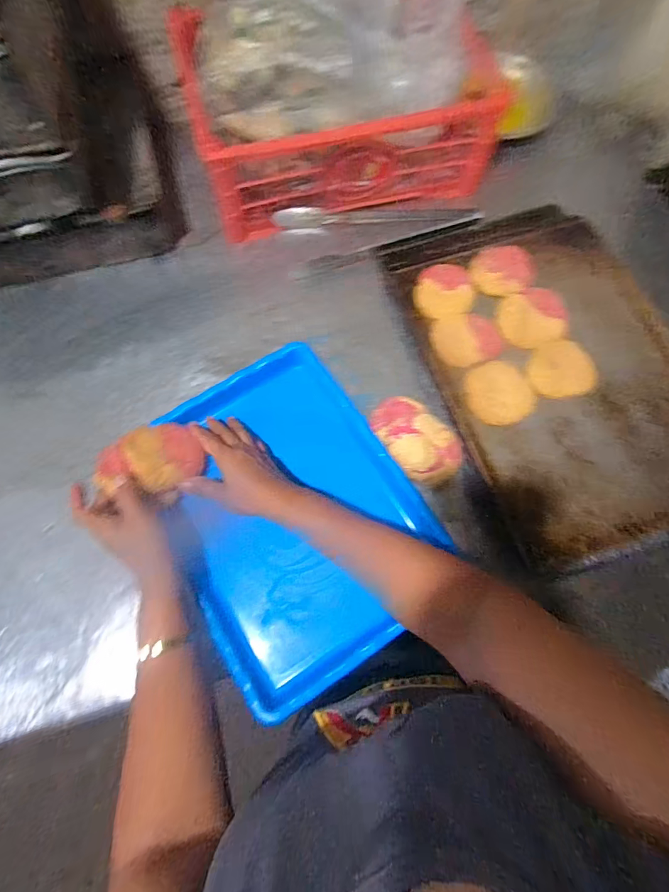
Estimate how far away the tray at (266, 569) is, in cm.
48.6
